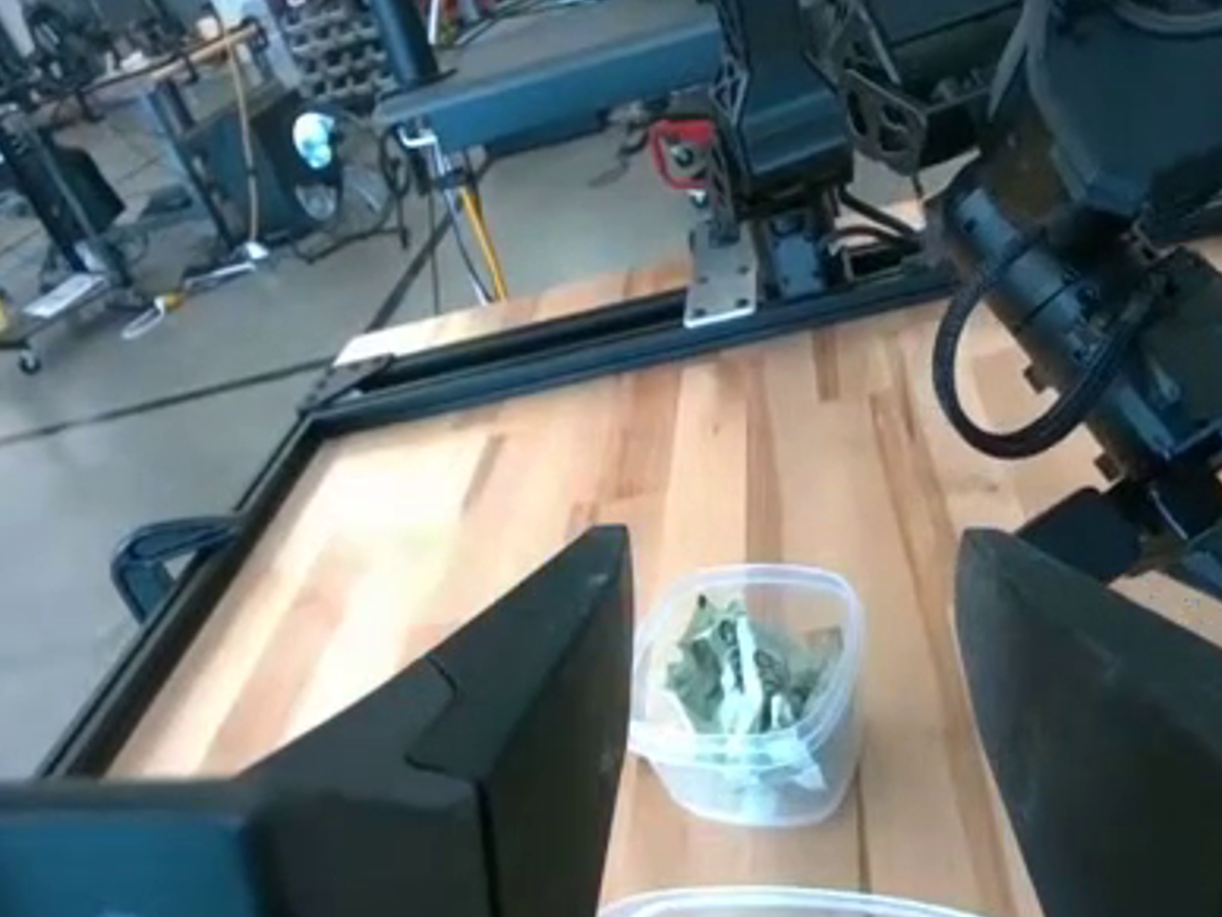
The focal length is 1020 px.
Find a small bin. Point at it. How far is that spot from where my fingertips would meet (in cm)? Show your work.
Where the fingertips would meet: at (799, 573), depth ~ 11.0 cm
Small bin: at (748, 779), depth ~ 33.1 cm
Forward = object depth - fingertip depth = 33.1 - 11.0 = 22.1 cm
Right of the fingertips ~ 0.4 cm
Down from the fingertips ~ 10.6 cm
Distance = sqrt(forward**2 + right**2 + down**2) = sqrt(22.1**2 + 0.4**2 + 10.6**2) = 24.5 cm
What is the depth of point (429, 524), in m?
0.594
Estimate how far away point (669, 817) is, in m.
0.375
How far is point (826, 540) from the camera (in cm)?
48.6
